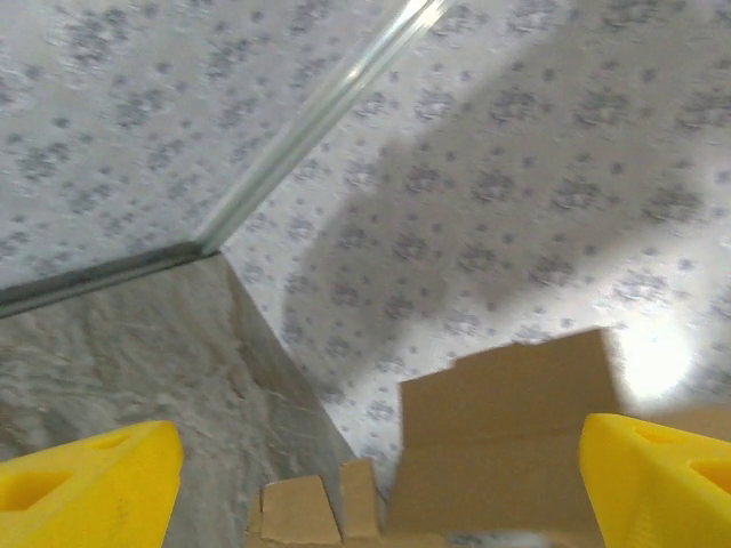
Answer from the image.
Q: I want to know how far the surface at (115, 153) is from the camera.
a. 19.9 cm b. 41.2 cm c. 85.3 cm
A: b.
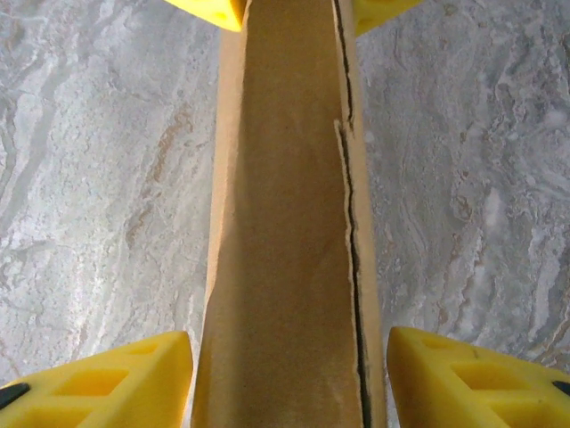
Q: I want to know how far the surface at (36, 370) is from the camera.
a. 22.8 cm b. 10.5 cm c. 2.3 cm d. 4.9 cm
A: a.
